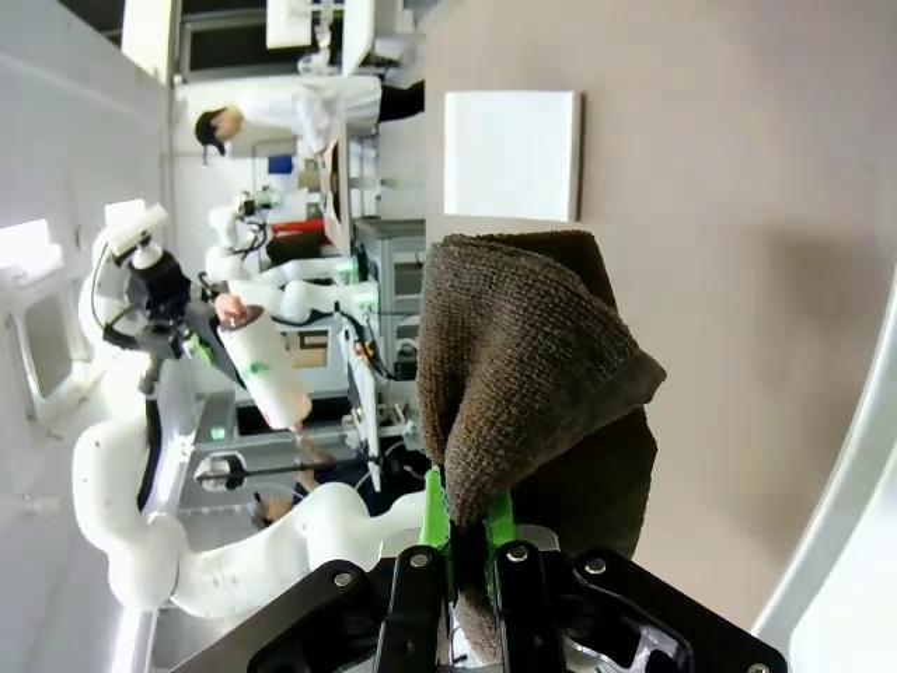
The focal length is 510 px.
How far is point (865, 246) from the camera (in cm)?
16.8
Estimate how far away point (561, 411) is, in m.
0.129
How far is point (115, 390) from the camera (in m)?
3.202
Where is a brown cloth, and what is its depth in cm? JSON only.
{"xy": [537, 382], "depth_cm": 12.8}
